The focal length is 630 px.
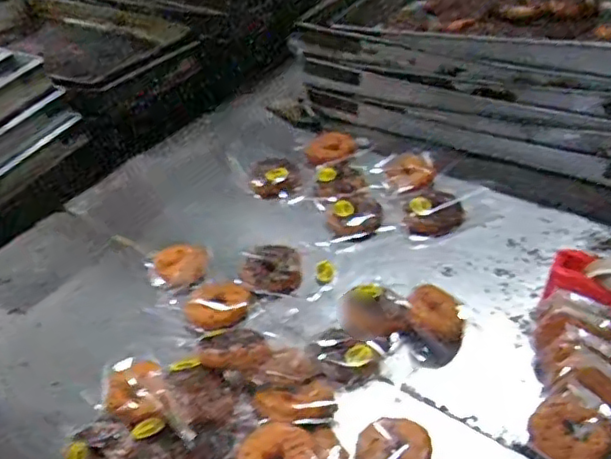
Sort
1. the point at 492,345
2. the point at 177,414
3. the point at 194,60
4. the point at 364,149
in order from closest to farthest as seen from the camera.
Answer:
1. the point at 177,414
2. the point at 492,345
3. the point at 364,149
4. the point at 194,60

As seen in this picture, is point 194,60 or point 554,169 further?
point 194,60

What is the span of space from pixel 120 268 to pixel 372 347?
0.445 m

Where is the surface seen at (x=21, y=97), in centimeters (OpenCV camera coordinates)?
(-59.4, -27.4, 134.5)

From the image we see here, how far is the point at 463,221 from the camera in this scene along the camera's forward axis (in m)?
1.063

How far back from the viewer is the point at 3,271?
1.087 m

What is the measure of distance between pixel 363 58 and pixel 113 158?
0.645 m

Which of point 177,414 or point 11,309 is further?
point 11,309

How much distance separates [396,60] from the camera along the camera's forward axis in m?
1.140

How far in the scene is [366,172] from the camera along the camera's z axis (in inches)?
46.17

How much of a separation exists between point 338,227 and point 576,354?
0.469 meters

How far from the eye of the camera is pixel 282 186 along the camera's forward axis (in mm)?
1150

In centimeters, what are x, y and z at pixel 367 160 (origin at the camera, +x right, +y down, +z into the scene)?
(12.4, -13.6, 126.1)

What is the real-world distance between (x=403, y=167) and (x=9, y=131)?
0.844m

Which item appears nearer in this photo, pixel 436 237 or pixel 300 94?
pixel 436 237

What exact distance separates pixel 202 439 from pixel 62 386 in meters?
0.285

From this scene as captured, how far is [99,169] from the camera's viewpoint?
58.28 inches

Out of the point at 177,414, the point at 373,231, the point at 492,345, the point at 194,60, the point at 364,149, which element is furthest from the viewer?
the point at 194,60

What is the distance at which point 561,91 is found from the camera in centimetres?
96.5

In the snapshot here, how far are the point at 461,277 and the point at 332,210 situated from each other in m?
0.256

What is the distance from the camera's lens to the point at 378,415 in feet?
2.616

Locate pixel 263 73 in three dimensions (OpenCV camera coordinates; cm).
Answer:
(-8.8, -32.7, 134.8)

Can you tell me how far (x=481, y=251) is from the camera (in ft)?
3.266
